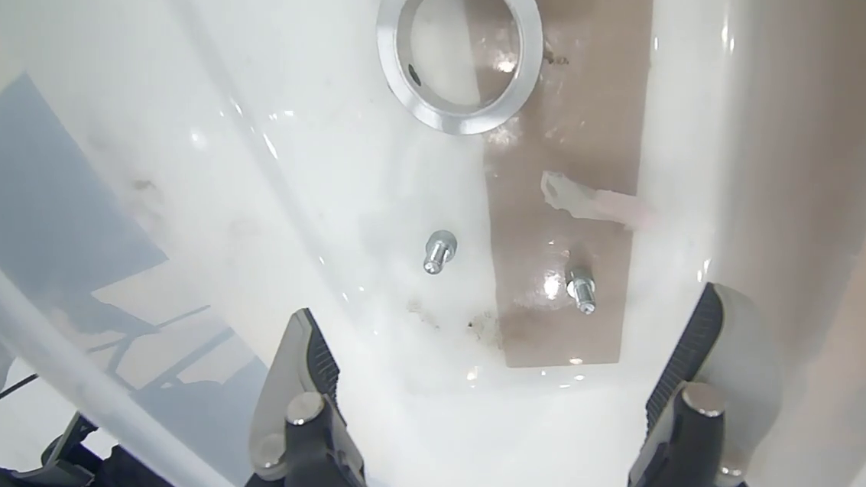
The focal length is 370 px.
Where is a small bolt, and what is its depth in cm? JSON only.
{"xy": [442, 245], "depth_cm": 15.9}
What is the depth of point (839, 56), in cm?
8.8
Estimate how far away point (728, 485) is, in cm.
7.8
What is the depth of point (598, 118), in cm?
13.1
